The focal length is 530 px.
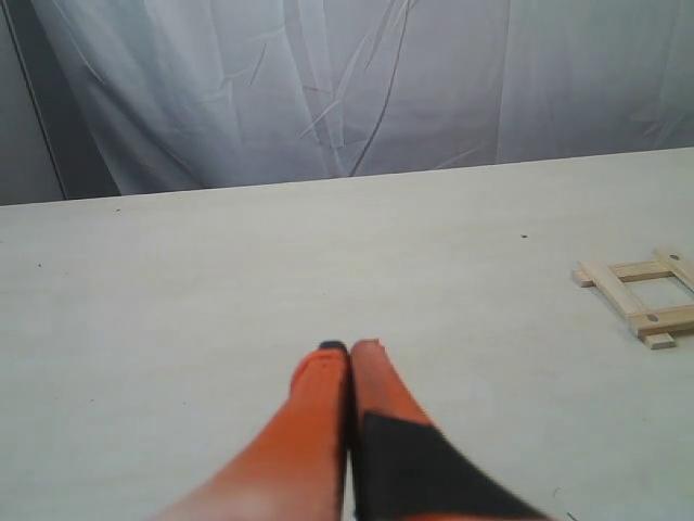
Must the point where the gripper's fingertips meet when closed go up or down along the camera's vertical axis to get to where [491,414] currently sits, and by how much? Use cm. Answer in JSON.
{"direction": "down", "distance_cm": 8.6}

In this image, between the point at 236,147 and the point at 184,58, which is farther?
the point at 236,147

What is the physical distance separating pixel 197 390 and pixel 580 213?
44.4 centimetres

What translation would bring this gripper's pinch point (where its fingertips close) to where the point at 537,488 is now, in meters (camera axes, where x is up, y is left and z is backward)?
(-0.112, -0.108, -0.188)

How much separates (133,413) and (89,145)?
0.68 metres

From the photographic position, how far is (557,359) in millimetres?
397

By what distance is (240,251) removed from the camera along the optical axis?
54.7cm

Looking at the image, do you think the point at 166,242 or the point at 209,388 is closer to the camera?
the point at 209,388

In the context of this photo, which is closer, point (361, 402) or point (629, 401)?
point (361, 402)

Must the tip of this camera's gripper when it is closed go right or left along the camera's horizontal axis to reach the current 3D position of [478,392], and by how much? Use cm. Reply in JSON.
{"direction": "right", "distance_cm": 9.0}

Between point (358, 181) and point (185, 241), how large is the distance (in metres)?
0.24

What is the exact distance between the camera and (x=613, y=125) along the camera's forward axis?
84.9 centimetres

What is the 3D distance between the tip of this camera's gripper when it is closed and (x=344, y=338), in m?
0.31

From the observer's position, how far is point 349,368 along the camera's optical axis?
0.332ft

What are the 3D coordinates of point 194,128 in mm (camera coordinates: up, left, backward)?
(166, 234, -830)

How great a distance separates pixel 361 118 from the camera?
2.650ft

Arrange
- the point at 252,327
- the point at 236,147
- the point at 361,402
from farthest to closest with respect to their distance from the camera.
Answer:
the point at 236,147 → the point at 252,327 → the point at 361,402

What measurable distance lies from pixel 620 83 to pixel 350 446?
0.86 metres

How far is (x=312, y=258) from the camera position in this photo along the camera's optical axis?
20.88 inches

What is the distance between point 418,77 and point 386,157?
13.1cm

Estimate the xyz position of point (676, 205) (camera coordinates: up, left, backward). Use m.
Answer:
(0.034, -0.369, -0.603)

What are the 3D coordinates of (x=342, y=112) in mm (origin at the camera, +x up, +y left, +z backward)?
(185, 6, -801)

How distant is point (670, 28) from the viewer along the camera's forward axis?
773mm

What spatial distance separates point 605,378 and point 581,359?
0.02 meters

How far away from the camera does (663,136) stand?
0.86 metres

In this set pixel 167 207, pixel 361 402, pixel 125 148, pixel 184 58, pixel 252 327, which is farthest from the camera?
pixel 125 148

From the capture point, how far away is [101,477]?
1.066 feet
